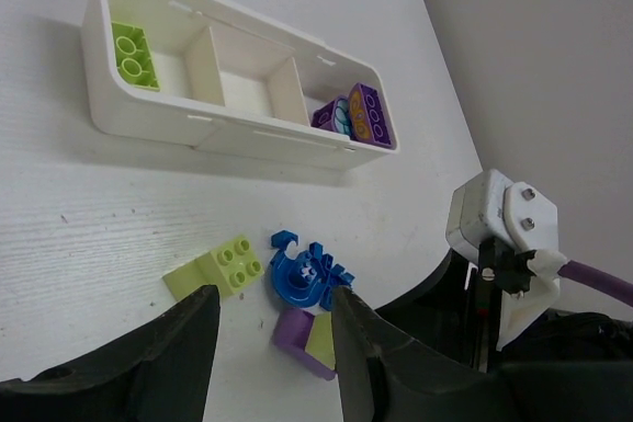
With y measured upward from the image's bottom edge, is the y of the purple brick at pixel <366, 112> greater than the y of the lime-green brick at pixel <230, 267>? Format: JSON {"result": "yes"}
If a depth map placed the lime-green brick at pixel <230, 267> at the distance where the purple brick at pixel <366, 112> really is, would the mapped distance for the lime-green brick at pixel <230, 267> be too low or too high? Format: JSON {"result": "too high"}
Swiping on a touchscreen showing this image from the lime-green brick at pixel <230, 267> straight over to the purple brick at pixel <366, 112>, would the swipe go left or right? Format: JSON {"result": "right"}
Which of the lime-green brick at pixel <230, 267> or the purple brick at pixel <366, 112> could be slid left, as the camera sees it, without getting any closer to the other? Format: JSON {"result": "the lime-green brick"}
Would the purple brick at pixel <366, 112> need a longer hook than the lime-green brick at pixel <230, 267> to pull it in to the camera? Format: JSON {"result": "yes"}
